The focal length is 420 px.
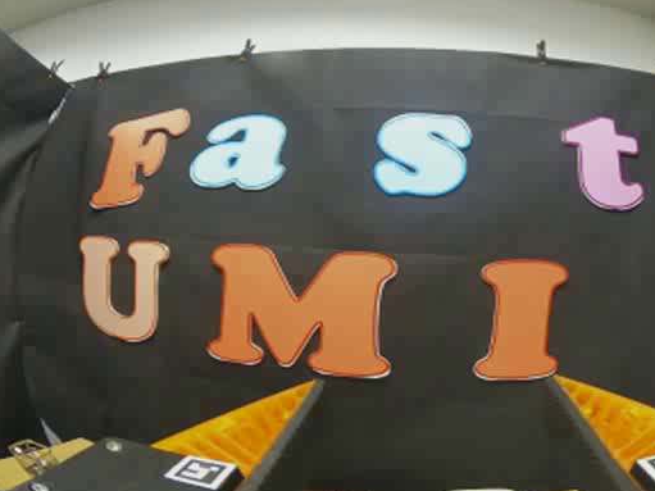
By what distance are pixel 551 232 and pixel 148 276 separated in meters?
0.764

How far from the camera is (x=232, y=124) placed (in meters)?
0.797

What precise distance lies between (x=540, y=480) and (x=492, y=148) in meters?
0.707

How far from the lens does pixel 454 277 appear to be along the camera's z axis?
66.1 cm

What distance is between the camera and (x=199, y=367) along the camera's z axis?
2.408 ft

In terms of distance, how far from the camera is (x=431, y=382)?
0.640 meters

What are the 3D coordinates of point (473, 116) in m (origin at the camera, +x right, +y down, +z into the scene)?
(0.261, -0.279, 0.710)

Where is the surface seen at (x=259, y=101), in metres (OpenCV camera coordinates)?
(-0.151, -0.326, 0.802)

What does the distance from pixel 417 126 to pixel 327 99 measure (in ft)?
0.619

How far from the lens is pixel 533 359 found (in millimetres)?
615

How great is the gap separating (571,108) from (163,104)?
874 mm

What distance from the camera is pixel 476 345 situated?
0.637 metres

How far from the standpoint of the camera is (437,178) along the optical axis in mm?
700

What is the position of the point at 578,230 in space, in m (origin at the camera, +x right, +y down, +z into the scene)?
(0.436, -0.031, 0.641)

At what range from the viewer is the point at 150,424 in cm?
74.7

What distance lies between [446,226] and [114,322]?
0.698 m

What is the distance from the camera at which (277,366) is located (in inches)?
27.64

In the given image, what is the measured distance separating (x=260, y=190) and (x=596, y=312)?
65.4 cm
